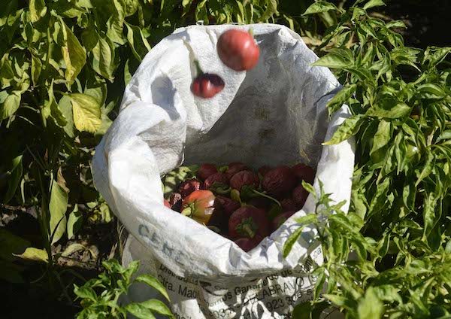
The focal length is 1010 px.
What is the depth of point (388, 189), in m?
1.560
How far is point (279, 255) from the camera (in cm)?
142.9
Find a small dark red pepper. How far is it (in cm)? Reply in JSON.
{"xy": [248, 223], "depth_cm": 165.3}
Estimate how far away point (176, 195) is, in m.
1.793
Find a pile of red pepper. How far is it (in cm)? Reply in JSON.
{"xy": [237, 197], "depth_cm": 176.7}
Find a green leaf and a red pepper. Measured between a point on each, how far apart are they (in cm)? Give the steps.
Green leaf: at (71, 53), depth ≈ 167.4 cm
Red pepper: at (238, 50), depth ≈ 171.8 cm
Gap across the image ≈ 27.8 cm
Depth gap = 171.8 − 167.4 = 4.4 cm
Total distance = √(gap across the image² + depth gap²) = √(27.8² + 4.4²) = 28.1 cm
